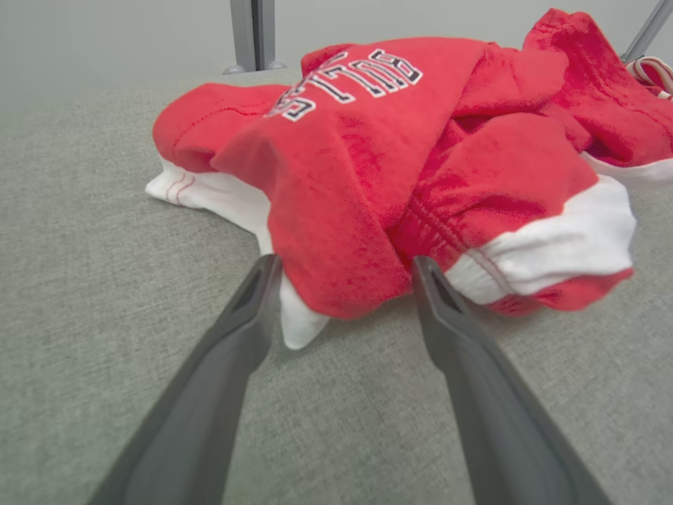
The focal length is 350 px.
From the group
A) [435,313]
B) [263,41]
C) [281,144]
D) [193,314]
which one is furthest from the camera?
[263,41]

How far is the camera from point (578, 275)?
97 millimetres

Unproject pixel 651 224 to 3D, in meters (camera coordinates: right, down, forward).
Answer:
(0.183, -0.016, 0.183)

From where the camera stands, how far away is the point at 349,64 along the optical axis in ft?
0.39

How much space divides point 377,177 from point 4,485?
0.442 ft

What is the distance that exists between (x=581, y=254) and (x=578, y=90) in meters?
0.15

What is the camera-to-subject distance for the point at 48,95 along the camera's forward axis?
17.96 inches

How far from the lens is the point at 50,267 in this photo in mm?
138

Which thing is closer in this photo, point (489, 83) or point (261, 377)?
point (261, 377)

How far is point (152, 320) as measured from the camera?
12.7cm

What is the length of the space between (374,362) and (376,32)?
621mm

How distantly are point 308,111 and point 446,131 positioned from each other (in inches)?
1.97

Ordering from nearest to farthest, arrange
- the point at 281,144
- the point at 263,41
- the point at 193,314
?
1. the point at 281,144
2. the point at 193,314
3. the point at 263,41

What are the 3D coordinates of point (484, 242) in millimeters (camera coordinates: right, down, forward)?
(44, -3, 100)

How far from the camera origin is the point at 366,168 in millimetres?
99

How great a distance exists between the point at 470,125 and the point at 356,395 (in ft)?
0.37

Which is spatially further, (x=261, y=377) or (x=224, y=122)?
(x=224, y=122)

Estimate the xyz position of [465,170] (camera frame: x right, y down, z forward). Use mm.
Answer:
(40, -25, 103)

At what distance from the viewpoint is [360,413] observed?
0.11 metres

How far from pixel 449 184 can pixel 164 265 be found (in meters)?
0.11

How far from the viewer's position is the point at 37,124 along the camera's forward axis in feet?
0.69

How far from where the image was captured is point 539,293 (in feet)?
0.33

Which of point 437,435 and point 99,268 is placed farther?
point 99,268
